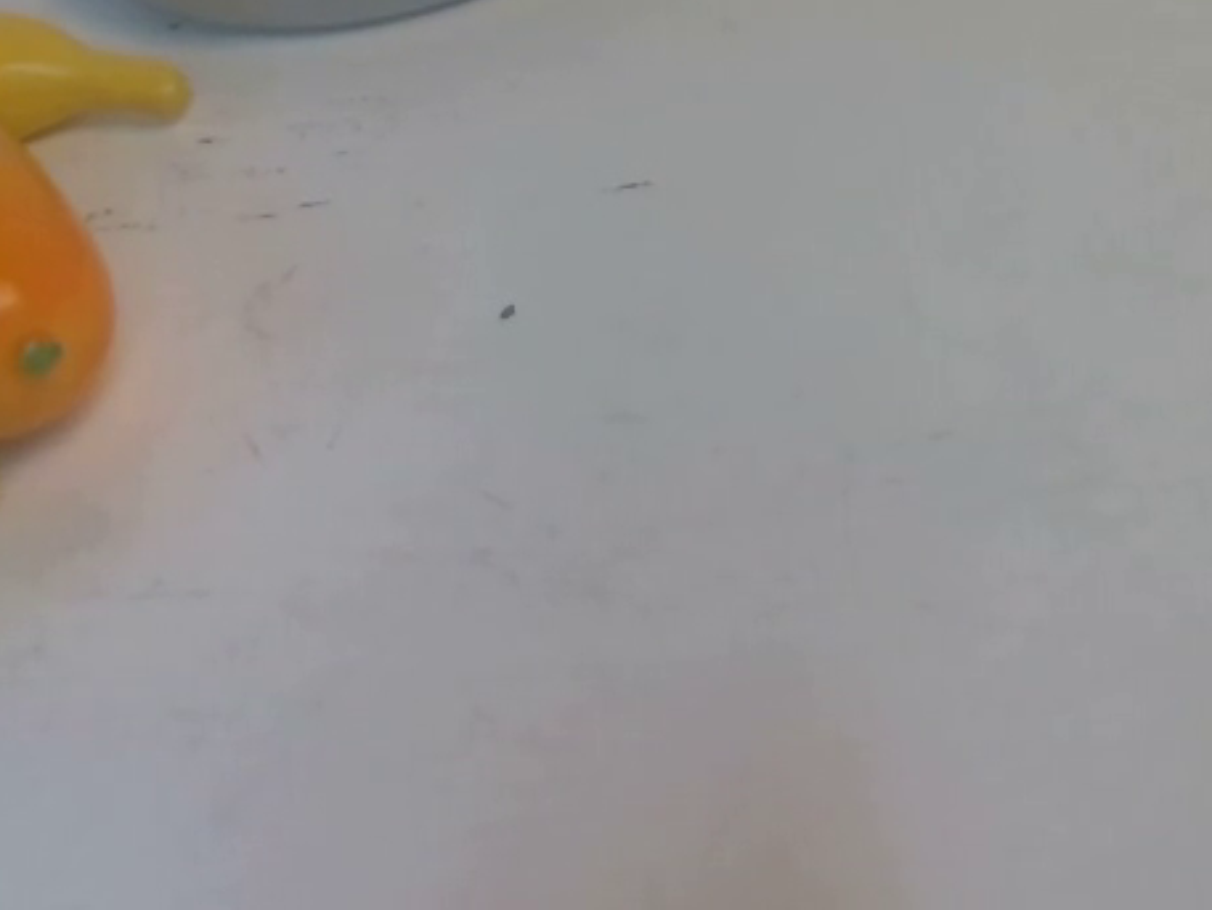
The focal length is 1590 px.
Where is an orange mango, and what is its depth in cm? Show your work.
Location: (30, 306)
Edge pixels: (29, 155), (29, 431)
Size in pixels = 431 - 155 = 276 px
Actual size ≈ 5.6 cm
Distance = focal length · actual size / size in pixels = 1590 · 5.6 / 276 = 32.3 cm
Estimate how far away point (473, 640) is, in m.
0.28
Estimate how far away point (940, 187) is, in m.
0.35
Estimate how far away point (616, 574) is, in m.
0.28
